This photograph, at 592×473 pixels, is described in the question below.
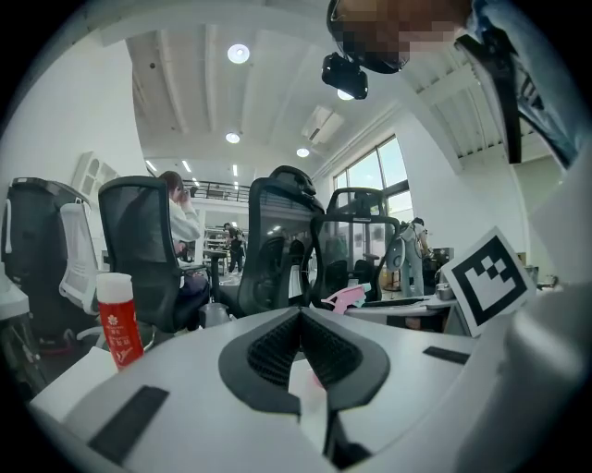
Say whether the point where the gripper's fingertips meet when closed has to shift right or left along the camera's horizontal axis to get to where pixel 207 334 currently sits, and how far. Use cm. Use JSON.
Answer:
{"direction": "left", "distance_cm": 5.8}

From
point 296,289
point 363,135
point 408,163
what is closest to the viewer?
point 296,289

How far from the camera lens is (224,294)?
25.67 inches

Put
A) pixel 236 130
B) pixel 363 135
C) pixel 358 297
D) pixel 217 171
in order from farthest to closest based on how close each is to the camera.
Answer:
pixel 217 171 > pixel 236 130 > pixel 363 135 > pixel 358 297

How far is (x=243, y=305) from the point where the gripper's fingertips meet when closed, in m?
0.531

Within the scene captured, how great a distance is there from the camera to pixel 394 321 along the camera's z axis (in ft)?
0.364

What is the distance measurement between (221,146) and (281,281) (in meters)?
5.934

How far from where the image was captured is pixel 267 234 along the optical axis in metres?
0.616

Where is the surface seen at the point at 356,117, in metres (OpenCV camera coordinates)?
(1.895, -3.781, 3.382)

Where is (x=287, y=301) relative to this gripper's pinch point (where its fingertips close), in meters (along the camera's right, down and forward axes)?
(-0.049, 0.240, 0.493)

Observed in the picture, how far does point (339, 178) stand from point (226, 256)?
5.867 m

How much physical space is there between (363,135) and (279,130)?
2.874 meters

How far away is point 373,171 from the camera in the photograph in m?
3.924

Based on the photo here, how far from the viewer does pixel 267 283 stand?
0.647m

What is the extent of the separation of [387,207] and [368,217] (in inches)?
147.93

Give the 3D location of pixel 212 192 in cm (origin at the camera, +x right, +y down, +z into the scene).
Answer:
(-329.2, -177.5, 486.5)

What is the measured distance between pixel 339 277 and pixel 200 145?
20.626 ft

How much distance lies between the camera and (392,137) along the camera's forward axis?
3071 millimetres

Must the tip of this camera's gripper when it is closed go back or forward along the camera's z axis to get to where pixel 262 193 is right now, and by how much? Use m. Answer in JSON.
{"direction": "forward", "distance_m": 0.440}

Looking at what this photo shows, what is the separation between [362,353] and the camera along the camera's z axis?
4.8 centimetres

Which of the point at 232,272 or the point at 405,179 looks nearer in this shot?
the point at 405,179

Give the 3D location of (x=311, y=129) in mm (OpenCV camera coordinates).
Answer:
(504, -3629, 3985)

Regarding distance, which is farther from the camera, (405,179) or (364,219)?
(405,179)

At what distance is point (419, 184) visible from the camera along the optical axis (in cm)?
238.7

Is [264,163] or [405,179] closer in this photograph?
[405,179]

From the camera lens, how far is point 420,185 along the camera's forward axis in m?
2.366

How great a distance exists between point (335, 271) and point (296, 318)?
2.605 ft
